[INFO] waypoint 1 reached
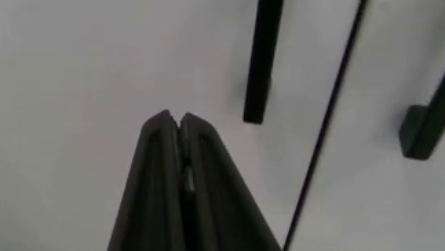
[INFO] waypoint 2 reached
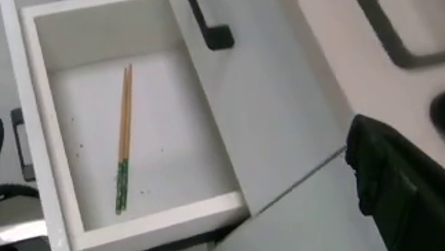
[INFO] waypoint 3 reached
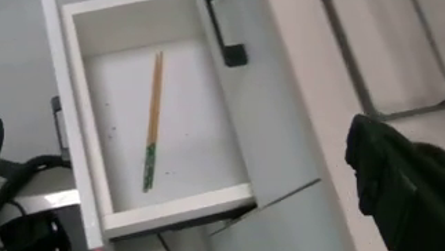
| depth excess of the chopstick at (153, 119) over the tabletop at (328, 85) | 399 mm |
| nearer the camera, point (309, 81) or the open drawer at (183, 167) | point (309, 81) |
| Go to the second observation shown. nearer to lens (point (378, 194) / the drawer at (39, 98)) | point (378, 194) |
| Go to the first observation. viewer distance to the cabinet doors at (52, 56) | 259 mm |
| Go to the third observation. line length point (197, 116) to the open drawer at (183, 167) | 88 mm |
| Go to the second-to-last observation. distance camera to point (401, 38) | 279 mm |
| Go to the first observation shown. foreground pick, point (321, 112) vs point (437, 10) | point (437, 10) |
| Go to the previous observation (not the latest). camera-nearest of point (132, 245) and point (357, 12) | point (357, 12) |
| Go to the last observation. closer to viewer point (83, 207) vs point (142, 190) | point (83, 207) |
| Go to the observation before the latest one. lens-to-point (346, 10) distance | 284 mm |
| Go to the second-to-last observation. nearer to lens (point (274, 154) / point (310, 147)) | point (310, 147) |
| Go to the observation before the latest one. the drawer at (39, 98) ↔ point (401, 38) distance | 386 mm |
